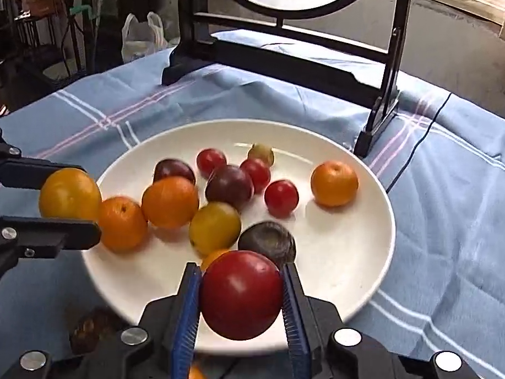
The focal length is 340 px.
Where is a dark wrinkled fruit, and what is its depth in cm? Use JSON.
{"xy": [265, 238], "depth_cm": 24.5}
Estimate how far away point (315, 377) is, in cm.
6.8
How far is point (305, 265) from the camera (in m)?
0.254
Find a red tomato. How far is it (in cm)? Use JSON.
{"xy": [240, 290], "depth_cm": 11.0}
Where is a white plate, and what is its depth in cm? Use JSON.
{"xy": [345, 248], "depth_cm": 26.4}
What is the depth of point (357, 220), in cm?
28.1
